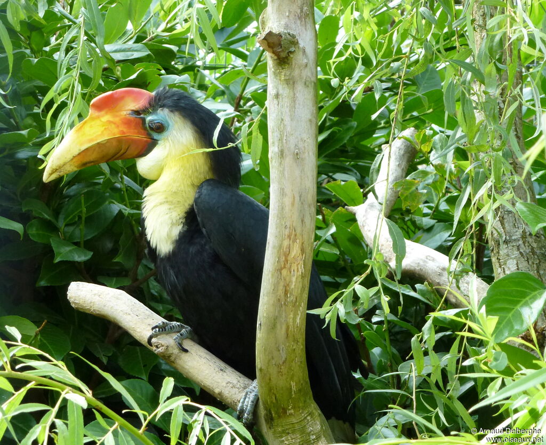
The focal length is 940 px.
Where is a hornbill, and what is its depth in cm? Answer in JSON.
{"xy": [205, 230], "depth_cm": 113.3}
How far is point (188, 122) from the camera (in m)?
1.223
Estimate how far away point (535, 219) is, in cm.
85.0
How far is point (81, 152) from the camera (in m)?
1.161
